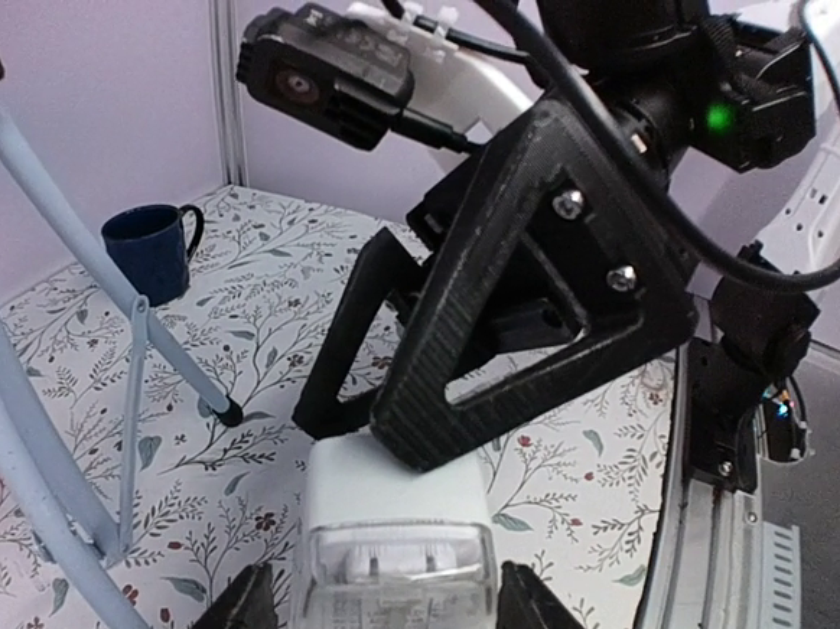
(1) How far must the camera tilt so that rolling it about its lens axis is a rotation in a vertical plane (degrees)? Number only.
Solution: 35
